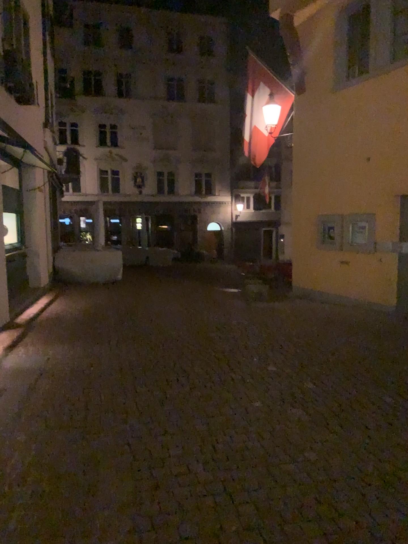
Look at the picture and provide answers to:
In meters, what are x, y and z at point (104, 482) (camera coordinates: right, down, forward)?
(-0.57, 1.25, 2.62)

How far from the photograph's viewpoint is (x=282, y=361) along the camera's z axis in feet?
16.3

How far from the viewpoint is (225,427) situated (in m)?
3.35

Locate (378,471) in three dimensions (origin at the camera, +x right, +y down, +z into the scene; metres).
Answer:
(1.06, 1.25, 2.75)

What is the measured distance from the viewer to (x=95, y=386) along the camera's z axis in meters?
4.12

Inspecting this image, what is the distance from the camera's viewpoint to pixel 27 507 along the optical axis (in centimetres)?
237

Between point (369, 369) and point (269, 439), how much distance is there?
200 centimetres

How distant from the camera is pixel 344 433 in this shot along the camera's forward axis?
325cm

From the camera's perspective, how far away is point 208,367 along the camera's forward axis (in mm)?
4734

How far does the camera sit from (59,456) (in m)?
2.87

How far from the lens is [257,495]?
98.7 inches

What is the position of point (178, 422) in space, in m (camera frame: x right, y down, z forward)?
(-0.19, 1.18, 3.41)

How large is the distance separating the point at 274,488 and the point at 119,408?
1550mm

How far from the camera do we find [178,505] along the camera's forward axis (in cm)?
242

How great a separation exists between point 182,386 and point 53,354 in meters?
1.69
